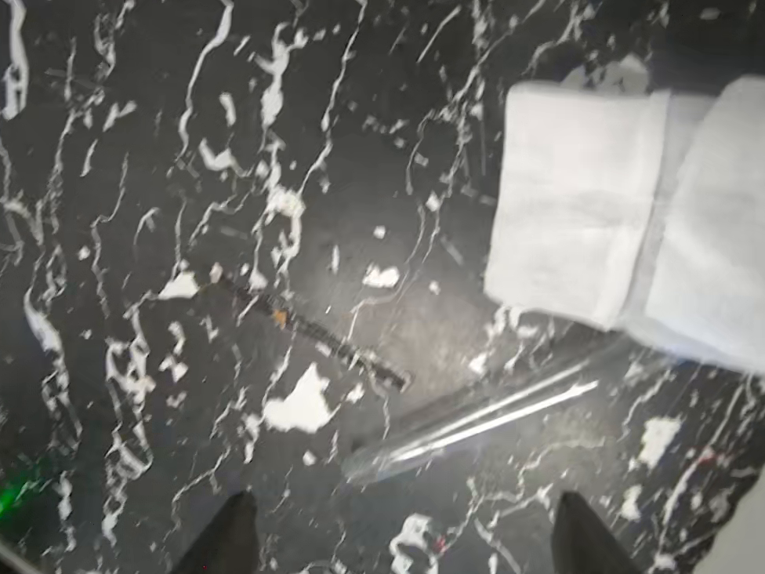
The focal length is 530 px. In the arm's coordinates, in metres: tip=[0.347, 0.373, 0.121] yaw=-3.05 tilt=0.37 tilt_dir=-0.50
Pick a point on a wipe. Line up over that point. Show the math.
Wipe: at (670, 223)
Spot straight below the gripper: (495, 297)
Offset right in the picture ~ 0.053 m
Offset up in the picture ~ 0.031 m
Picture right, in the arm's axes = (cos(yaw), sin(yaw)) = (cos(-3.05), sin(-3.05)) = (-0.996, -0.091)
Picture up, in the arm's axes = (-sin(yaw), cos(yaw)) = (0.091, -0.996)
Move = offset right * picture right + offset up * picture up = 0.053 * (-0.996, -0.091) + 0.031 * (0.091, -0.996) = (-0.050, -0.036) m
New position = tip + move = (0.347, 0.373) + (-0.050, -0.036) = (0.297, 0.337) m
Length of the move = sqrt((-0.050)**2 + (-0.036)**2) = 0.062 m
Lined up before moving (within 0.02 m)? 0.062 >= 0.02, so no
